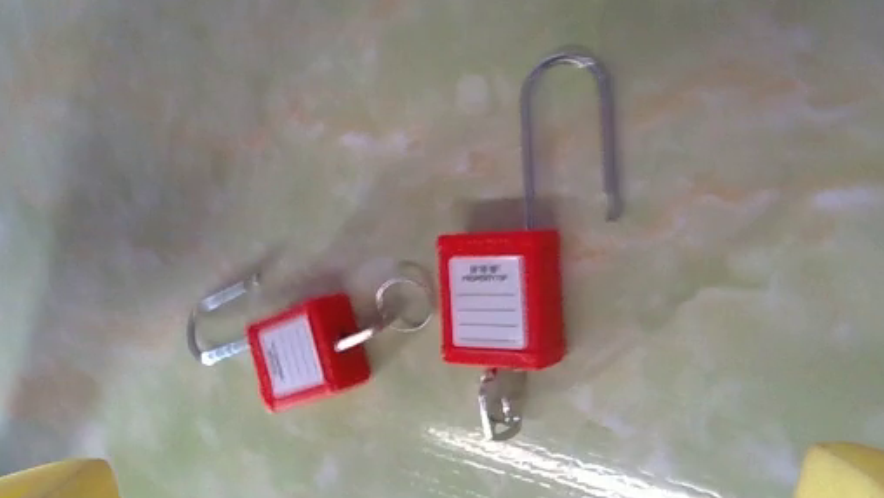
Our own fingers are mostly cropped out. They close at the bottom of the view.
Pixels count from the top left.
Q: Approach-axis distance from fingertips to the table padlock at (498, 277), please. A rough figure will do. Answer in a sentence.
A: The along-axis distance from the fingertips to the table padlock at (498, 277) works out to 13 cm.
Q: Does aligning the hand with the table padlock at (498, 277) involve moving right?
A: yep
